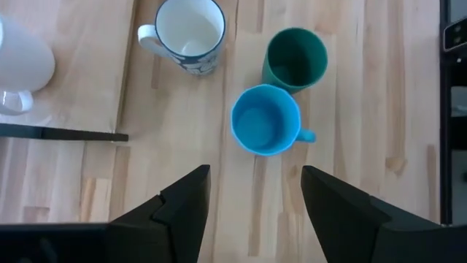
### lateral/vertical alignment correction for the little handle near (147, 30)
(Unit: inches) Count right and up as positive.
[-4.7, 3.0]

### Does the blue mug near (265, 114) lie on the left-hand or right-hand side of the gripper?
right

### Would the gripper still be short of the white mug near (26, 55) after advancing 3.2 inches in the direction it points? Yes or no?
yes

### Which way should you move, and how far in each direction, so you point directly at the white mug near (26, 55), in inches? Use signs: + is right and up.
[-10.1, 1.9]

